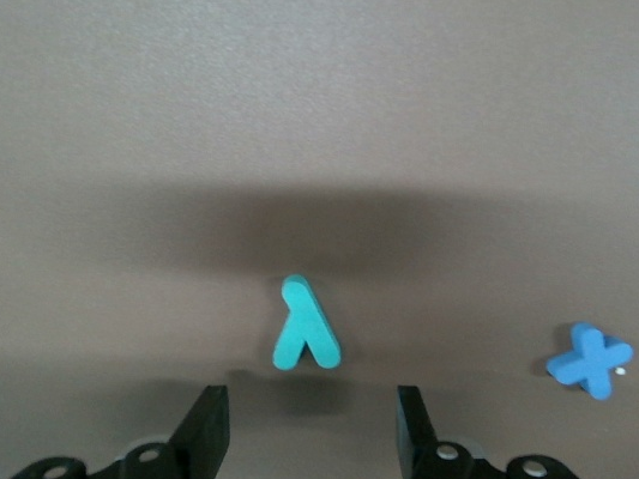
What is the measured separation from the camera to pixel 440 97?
152 mm

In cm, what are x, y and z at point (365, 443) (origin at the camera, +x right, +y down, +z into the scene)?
(1.8, 7.9, 17.8)

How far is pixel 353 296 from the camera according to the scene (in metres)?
0.166

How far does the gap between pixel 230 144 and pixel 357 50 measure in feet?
0.167

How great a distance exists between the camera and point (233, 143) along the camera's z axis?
0.501 feet

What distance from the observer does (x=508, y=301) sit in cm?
16.8

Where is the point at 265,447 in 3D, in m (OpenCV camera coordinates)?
(-0.020, 0.079, 0.177)

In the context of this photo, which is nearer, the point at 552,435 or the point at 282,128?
the point at 282,128

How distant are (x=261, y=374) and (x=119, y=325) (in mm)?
53

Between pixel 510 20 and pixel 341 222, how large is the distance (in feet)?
0.283

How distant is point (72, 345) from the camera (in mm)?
166

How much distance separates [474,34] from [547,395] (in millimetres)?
137

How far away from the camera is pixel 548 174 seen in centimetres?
15.8

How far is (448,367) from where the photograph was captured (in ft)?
0.567

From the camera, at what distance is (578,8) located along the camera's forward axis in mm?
147

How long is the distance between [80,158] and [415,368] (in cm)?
13.7

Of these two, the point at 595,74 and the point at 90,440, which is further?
the point at 90,440

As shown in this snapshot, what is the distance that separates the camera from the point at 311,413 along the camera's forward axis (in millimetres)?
175

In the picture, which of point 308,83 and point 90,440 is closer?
point 308,83

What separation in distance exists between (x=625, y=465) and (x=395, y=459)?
97 millimetres

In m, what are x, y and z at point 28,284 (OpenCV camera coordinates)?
(-0.098, 0.015, 0.161)
